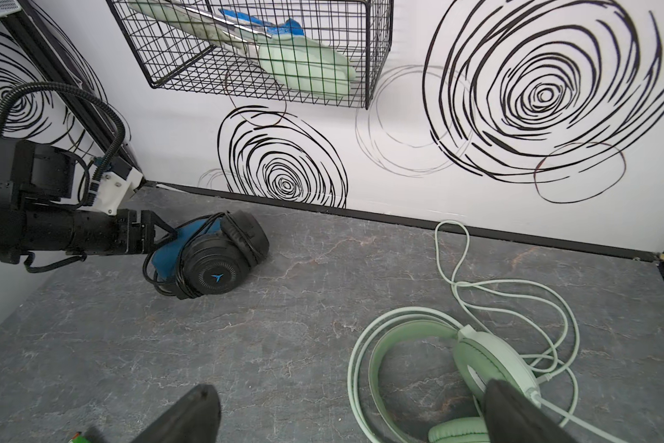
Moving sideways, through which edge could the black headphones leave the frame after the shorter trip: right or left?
left
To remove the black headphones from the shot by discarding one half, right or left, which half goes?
left
